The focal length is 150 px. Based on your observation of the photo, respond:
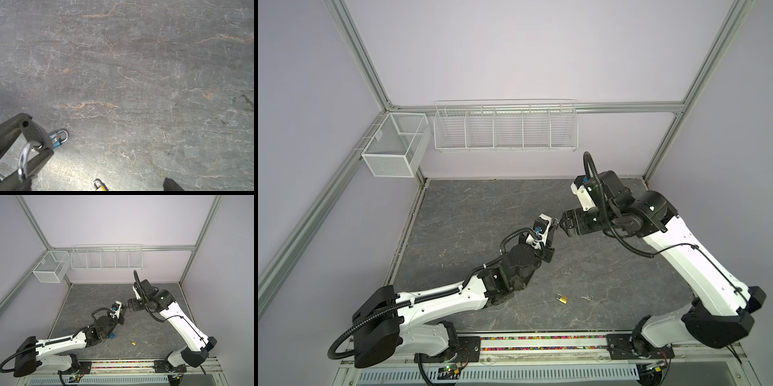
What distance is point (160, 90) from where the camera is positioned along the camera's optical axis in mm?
416

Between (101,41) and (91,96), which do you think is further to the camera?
(101,41)

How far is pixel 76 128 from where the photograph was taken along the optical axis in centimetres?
39.8

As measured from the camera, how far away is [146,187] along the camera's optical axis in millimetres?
374

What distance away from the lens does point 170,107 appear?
40.8cm

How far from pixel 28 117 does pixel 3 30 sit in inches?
21.21

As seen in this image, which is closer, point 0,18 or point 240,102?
point 240,102

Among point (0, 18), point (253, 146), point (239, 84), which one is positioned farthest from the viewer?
point (0, 18)

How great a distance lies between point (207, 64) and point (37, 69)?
1.551 feet

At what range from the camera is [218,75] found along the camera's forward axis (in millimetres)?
422

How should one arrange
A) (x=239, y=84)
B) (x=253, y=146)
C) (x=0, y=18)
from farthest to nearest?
(x=0, y=18) → (x=239, y=84) → (x=253, y=146)

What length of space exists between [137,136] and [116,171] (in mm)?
100

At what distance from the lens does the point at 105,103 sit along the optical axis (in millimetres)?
410

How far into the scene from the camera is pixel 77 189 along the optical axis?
1.212 ft

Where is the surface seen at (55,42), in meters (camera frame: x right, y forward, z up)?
(-0.225, 0.446, 0.157)

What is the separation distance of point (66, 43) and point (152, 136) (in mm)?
355

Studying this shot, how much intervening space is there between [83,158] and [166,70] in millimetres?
309

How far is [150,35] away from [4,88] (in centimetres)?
47.4

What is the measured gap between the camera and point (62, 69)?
0.43 metres

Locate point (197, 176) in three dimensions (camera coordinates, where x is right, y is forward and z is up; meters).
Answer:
(0.158, 0.379, -0.176)

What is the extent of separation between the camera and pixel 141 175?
1.240 ft

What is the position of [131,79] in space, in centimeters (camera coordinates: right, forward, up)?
(1.0, 42.2, 4.1)
